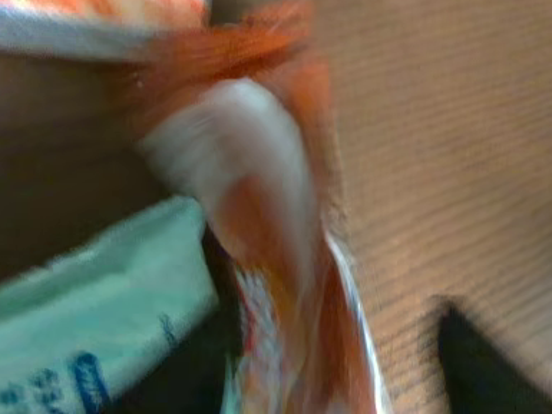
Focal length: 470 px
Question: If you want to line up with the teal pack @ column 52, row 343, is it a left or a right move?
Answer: Left

